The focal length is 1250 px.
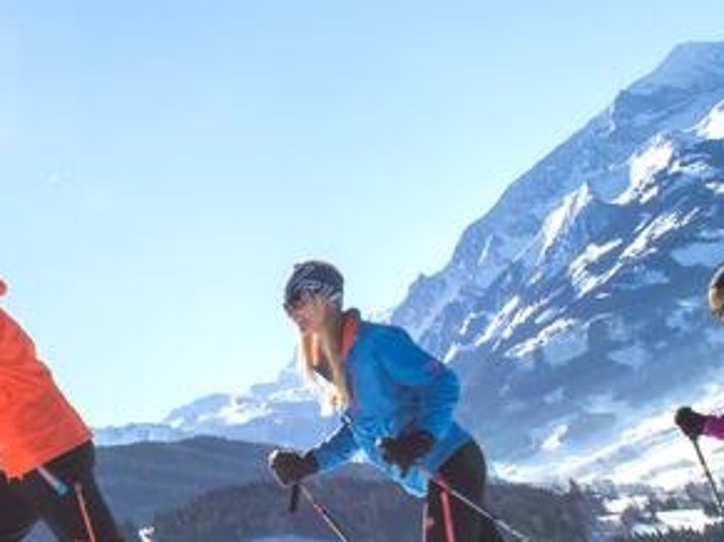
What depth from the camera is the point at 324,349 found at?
28.1 feet

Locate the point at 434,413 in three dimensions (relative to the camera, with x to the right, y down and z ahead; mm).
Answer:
(454, 942, 8313)

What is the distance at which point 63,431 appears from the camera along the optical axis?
857cm

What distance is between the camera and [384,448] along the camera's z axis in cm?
806

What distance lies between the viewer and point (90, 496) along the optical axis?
855 centimetres

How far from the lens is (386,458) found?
8110mm

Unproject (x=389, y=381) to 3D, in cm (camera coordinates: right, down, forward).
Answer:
(17, 74, 840)

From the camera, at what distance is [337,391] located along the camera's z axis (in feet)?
28.2

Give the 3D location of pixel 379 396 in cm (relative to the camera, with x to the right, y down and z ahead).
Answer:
(10, 84, 840)

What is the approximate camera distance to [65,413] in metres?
8.67

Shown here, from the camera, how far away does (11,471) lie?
8502mm

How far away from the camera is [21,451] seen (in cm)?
841
